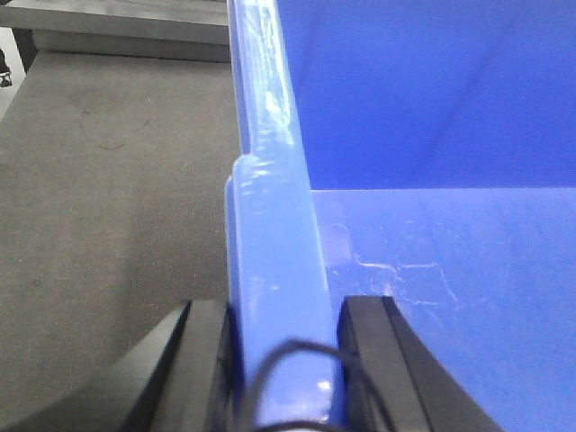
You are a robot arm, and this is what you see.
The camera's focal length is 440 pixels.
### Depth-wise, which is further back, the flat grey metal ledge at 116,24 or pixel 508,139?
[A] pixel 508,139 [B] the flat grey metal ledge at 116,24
B

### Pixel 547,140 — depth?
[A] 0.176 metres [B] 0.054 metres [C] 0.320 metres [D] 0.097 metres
C

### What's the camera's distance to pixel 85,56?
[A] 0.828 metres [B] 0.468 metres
A

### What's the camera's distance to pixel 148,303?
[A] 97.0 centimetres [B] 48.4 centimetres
B

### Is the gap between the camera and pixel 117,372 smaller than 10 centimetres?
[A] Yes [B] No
A

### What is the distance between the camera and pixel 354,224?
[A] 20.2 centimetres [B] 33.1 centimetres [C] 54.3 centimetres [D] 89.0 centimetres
B

